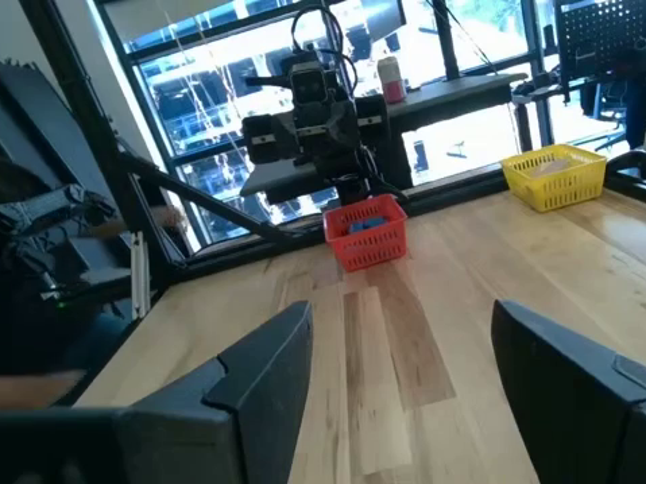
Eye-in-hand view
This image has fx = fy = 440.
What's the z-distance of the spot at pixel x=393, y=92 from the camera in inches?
47.1
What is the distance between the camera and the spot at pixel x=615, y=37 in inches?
79.8
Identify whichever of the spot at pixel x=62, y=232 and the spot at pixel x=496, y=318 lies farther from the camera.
spot at pixel x=62, y=232
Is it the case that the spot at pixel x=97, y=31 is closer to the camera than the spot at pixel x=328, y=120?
no
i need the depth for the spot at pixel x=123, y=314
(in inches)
30.3
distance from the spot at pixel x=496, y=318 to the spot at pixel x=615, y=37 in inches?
102.7
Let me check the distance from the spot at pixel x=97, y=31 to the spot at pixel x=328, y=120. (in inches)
130.7
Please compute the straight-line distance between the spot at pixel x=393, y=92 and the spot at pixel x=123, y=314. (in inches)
34.1
